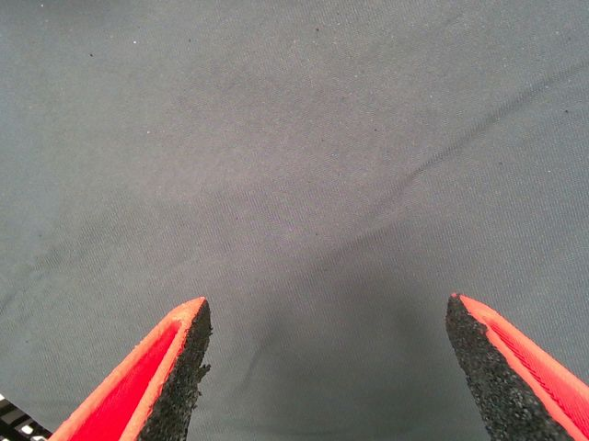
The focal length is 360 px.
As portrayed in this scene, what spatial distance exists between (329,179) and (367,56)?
5.8 cm

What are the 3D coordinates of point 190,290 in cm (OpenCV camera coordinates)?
(-5.2, 3.1, 17.1)

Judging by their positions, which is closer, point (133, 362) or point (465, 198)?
point (133, 362)

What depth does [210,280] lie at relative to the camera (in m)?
0.170

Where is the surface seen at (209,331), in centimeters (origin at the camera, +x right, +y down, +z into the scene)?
(-2.5, 2.9, 9.9)

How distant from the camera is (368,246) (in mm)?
165

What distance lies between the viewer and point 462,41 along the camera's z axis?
15.6 cm

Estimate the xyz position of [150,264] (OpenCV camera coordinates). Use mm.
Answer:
(-71, 18, 171)

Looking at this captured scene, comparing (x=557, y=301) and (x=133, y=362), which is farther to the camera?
(x=557, y=301)

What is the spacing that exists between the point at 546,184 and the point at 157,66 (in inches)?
7.33

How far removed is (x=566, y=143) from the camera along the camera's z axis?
0.157 metres

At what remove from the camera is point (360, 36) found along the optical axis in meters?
0.158

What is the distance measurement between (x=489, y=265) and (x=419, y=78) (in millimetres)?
92

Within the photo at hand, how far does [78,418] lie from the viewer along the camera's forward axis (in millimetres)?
60

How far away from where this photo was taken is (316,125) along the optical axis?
0.533 ft

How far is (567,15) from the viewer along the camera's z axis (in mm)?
153

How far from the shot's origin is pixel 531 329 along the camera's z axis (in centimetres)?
16.4

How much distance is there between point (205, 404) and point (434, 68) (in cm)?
19.4

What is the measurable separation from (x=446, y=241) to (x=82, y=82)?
0.613 feet

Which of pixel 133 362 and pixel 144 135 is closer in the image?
pixel 133 362

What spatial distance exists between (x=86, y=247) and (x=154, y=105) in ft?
0.252
